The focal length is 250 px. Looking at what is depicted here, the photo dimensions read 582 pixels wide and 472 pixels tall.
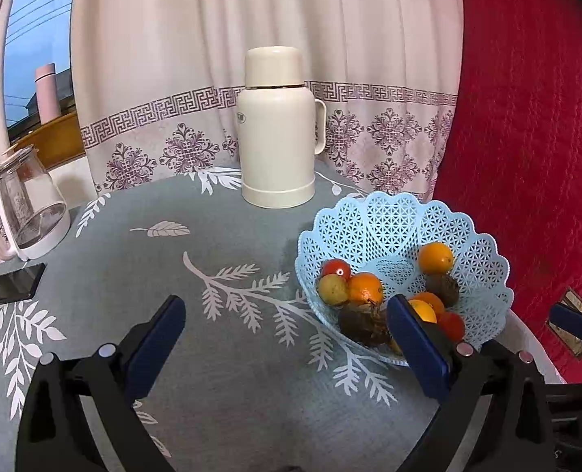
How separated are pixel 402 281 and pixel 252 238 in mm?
190

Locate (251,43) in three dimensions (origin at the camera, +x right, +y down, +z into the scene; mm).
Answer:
(-87, -442, 442)

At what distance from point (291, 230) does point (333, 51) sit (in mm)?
457

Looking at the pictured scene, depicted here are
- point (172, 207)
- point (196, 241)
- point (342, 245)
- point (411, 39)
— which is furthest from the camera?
point (411, 39)

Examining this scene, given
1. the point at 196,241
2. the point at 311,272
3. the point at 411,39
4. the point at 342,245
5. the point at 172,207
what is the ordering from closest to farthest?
the point at 311,272, the point at 342,245, the point at 196,241, the point at 172,207, the point at 411,39

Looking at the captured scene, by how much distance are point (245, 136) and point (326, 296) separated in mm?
259

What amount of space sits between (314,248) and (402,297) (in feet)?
0.49

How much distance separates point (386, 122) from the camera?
2.167 feet

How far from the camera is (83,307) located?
213 millimetres

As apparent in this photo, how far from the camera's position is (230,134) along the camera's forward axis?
21.45 inches

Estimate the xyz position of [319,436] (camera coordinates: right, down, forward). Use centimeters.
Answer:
(2.1, 14.1, 13.3)

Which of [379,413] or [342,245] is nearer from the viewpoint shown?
[379,413]

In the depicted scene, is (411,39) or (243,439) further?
(411,39)

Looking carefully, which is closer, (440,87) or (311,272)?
(311,272)

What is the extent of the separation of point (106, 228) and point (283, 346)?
1.157 ft

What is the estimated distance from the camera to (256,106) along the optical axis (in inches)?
12.07

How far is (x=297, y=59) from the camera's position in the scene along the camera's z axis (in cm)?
29.1

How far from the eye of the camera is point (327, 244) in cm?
26.3

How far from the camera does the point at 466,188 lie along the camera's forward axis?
0.83 metres

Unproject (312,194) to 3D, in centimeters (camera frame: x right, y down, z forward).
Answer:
(3.6, -7.0, 41.0)

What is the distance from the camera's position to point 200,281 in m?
0.26

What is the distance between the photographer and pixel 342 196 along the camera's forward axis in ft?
1.32

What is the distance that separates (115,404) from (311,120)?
1.242 ft
